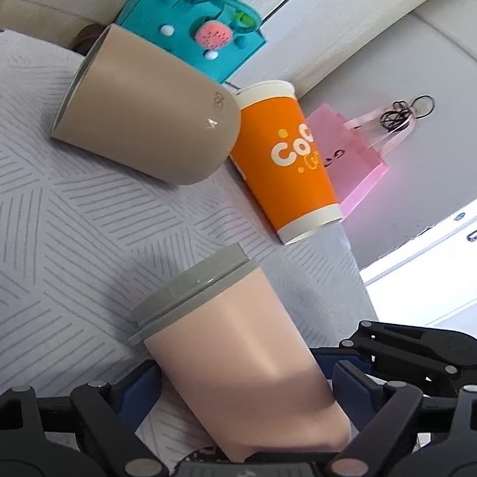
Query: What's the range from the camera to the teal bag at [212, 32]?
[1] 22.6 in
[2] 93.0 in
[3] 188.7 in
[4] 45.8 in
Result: 1
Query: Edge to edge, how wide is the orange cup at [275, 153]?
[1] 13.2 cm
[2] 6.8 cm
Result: 2
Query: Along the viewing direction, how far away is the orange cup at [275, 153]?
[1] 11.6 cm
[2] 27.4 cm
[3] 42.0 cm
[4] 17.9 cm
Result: 2
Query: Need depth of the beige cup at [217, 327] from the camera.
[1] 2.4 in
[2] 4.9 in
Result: 2
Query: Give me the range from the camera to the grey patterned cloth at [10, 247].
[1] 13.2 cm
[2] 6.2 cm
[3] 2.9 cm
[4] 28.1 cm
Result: 1
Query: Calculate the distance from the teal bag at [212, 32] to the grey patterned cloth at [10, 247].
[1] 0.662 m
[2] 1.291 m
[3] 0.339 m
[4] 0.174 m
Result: 1
